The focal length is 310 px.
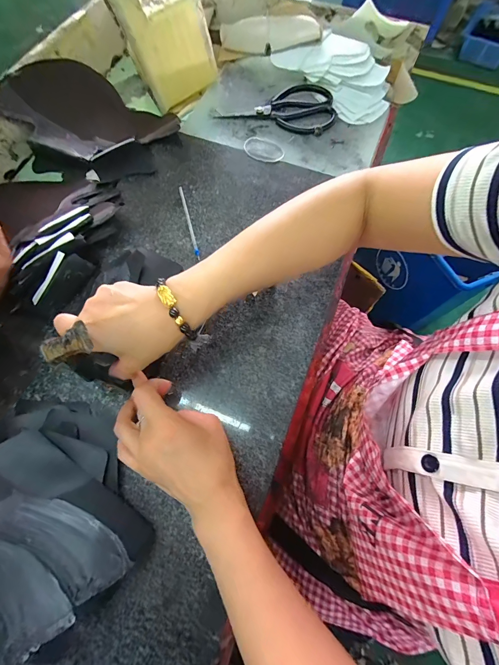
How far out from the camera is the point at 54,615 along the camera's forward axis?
0.236 meters

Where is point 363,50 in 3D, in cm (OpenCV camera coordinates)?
(18.4, -45.4, 50.3)

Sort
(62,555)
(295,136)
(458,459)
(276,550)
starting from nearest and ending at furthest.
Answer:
(458,459) → (62,555) → (276,550) → (295,136)

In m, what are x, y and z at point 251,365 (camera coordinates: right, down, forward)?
(0.002, 0.038, 0.352)

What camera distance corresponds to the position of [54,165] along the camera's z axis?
1.588 feet

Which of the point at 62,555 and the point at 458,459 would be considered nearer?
the point at 458,459

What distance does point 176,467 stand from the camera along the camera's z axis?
25.9 centimetres

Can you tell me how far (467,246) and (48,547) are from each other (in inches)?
16.07

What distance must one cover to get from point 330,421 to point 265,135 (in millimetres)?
439

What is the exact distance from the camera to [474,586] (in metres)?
0.176

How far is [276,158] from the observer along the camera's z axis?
472mm

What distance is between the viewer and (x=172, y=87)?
503 millimetres

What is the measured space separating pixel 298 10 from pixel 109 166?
425 millimetres

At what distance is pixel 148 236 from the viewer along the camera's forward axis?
1.363 feet

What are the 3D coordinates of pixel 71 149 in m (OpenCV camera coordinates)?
(-0.268, -0.276, 0.471)

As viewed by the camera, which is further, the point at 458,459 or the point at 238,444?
the point at 238,444

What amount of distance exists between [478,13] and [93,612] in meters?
2.457

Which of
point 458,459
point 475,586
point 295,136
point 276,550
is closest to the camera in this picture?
point 475,586

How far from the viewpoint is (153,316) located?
27.2cm

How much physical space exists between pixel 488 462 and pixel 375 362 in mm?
219

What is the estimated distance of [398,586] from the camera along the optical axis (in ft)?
0.727

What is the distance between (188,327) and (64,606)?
0.235 m

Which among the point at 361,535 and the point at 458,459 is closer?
the point at 458,459
